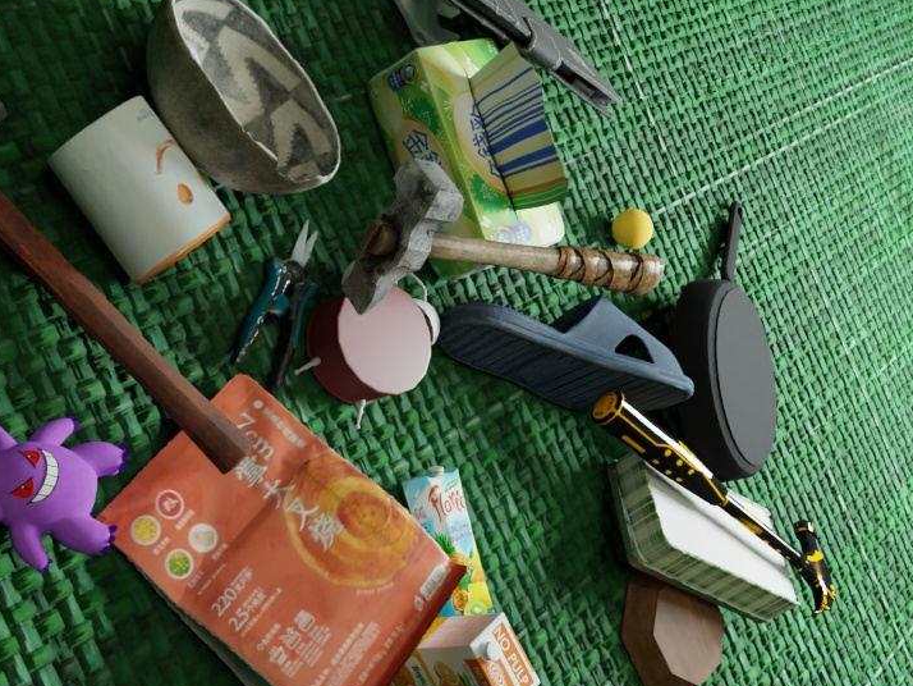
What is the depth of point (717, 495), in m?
1.059
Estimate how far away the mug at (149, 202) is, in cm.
81.3
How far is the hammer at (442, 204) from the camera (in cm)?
94.1
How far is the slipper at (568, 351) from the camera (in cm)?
104.1
